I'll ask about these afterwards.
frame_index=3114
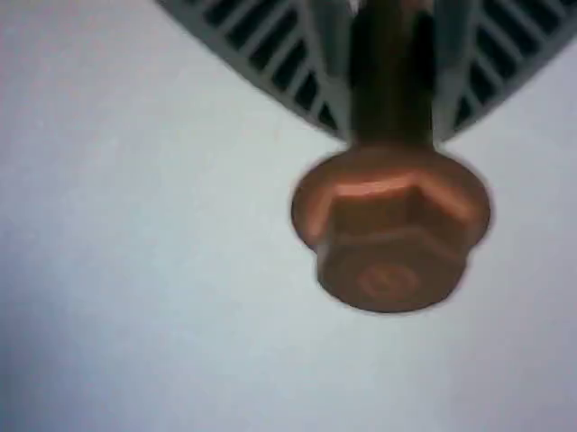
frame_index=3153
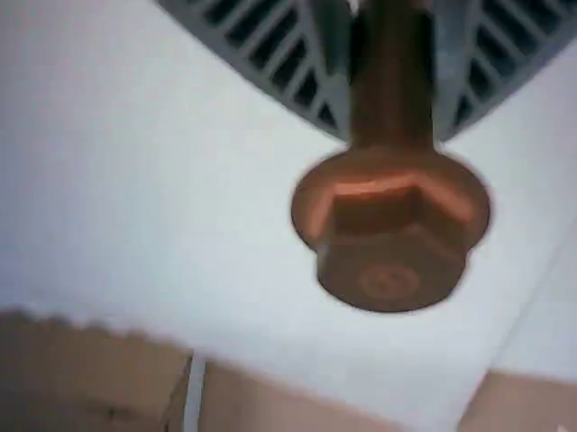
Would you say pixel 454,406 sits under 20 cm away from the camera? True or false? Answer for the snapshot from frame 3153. False
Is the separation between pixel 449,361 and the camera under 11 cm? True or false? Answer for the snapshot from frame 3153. False
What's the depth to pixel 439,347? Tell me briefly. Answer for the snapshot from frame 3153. 25.7 cm.
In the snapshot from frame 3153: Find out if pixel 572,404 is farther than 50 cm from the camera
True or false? False
